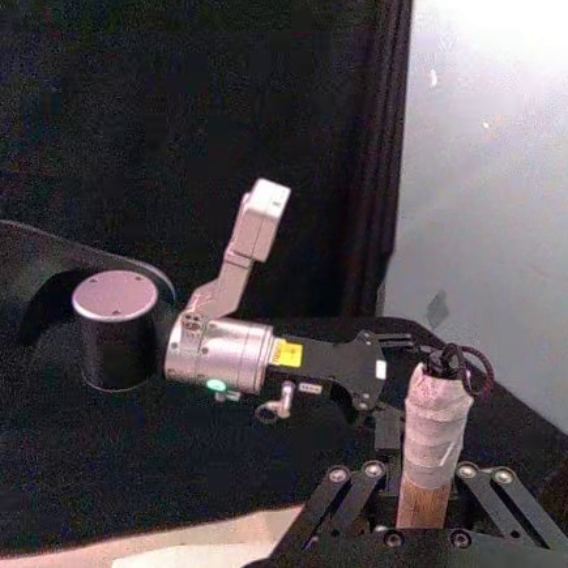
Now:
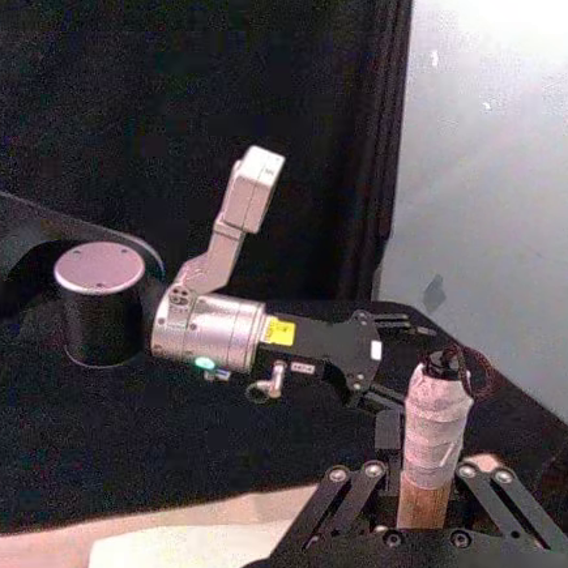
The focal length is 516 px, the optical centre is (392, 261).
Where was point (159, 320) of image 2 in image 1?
[172, 345]
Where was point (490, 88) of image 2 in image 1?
[488, 108]
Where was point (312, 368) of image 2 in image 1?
[319, 389]
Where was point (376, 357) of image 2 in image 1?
[381, 376]
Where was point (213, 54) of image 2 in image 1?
[218, 78]
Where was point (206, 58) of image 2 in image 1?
[211, 82]
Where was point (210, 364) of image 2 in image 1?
[222, 386]
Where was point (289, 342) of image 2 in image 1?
[296, 364]
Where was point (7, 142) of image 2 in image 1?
[20, 169]
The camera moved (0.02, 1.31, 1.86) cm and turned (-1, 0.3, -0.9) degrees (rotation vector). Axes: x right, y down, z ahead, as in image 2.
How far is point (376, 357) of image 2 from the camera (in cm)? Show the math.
In image 1: (381, 376)
Lens distortion: small
Without the rotation = (381, 376) rotated by (1, -0.3, 0.9) degrees = (377, 366)
Disparity in y = 366 - 357 = 9 px, too small to triangulate
Estimated depth: about 40.8 cm
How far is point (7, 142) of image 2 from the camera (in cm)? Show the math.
In image 1: (20, 169)
Lens distortion: too large to triangulate
Estimated depth: about 74.7 cm
